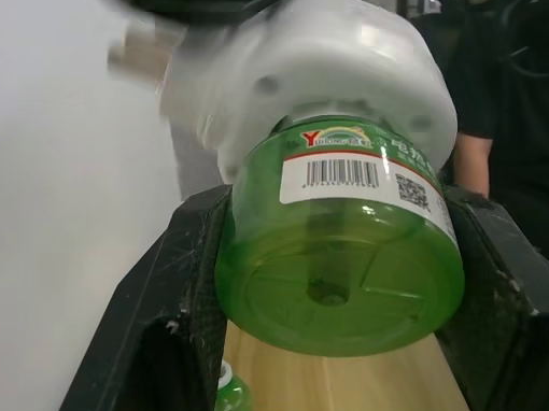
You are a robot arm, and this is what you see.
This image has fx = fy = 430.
Prompt: Looking at the liquid bottle, how wide is it?
Response: 0.037 meters

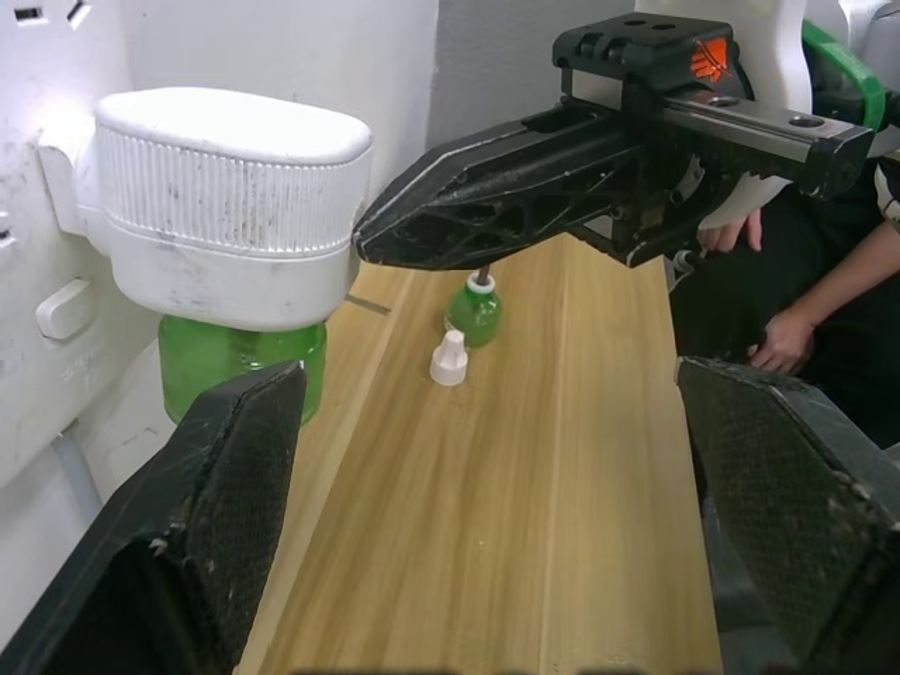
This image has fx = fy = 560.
Prompt: Looking at the small white cap, how wide is it?
Response: 0.025 meters

